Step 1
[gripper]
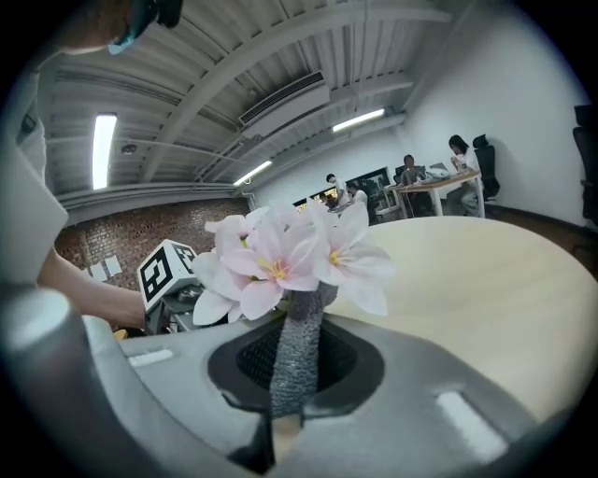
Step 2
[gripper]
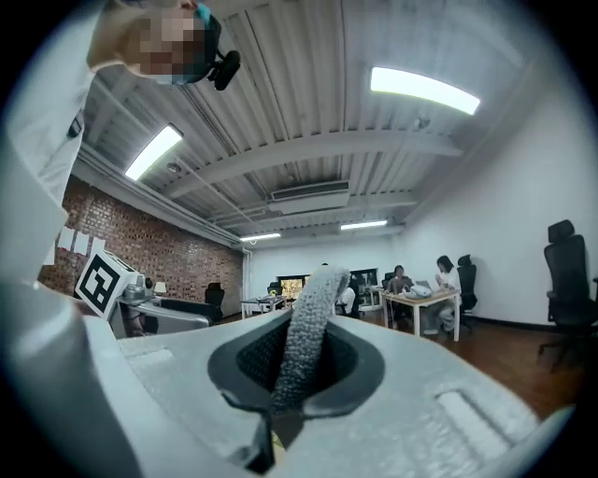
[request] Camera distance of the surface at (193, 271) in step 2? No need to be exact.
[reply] around 10 feet
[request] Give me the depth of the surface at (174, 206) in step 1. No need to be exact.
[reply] around 8 feet
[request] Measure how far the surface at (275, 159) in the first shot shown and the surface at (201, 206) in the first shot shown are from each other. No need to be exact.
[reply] around 9 feet
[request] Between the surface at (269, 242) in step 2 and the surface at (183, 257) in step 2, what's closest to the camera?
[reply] the surface at (183, 257) in step 2
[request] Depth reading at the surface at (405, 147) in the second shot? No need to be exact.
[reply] around 5 feet
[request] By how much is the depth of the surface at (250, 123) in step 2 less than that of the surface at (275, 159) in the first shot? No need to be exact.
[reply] 9 feet
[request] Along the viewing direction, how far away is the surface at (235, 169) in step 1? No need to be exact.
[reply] around 12 feet
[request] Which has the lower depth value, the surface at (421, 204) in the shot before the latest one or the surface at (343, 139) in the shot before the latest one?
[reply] the surface at (421, 204) in the shot before the latest one
